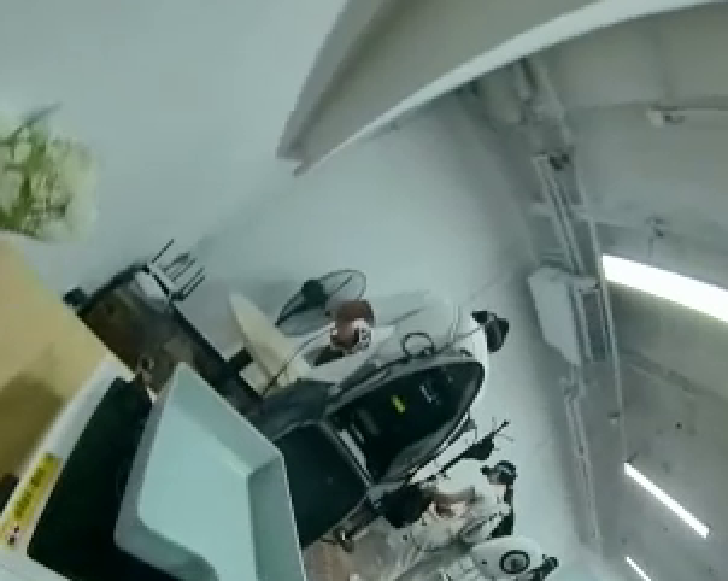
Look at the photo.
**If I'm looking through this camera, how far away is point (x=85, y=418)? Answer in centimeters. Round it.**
I'd estimate 23 cm.

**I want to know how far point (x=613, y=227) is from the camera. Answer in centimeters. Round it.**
Roughly 270 cm.

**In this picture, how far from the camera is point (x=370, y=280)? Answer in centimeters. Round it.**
Point (x=370, y=280) sits about 319 cm away.

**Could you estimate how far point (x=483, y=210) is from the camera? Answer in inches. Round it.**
Roughly 132 in from the viewpoint.

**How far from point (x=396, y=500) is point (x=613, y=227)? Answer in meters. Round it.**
~2.77 m

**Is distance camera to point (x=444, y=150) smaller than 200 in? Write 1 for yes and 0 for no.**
1

